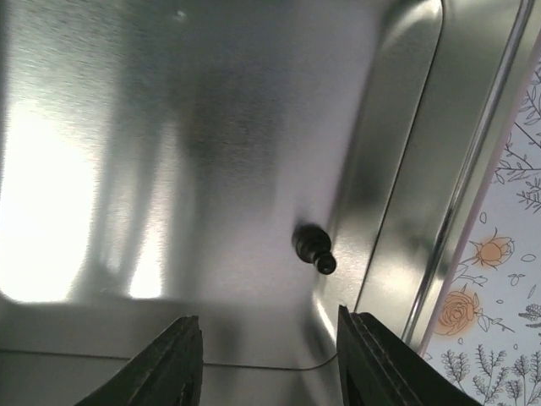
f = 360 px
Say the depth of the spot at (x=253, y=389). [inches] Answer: around 6.6 in
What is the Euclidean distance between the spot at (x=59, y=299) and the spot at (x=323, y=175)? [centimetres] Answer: around 12.0 cm
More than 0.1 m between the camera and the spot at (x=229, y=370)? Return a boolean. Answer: true
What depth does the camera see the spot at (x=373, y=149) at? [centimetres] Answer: around 15.4 cm
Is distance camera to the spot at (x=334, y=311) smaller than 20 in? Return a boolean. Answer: true
